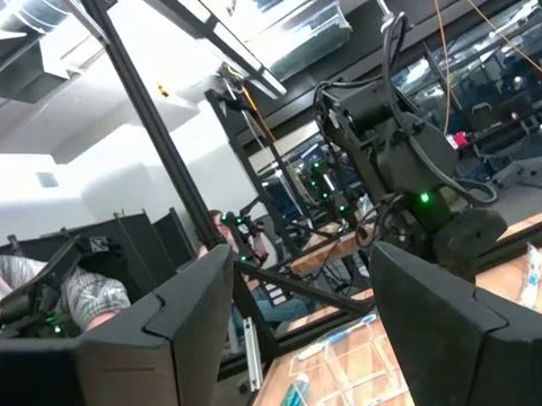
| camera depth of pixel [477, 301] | 69 mm |
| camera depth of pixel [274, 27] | 3472 mm |
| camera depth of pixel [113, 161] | 3942 mm |
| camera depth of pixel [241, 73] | 3440 mm |
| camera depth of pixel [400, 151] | 347 mm |
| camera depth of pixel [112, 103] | 3833 mm |
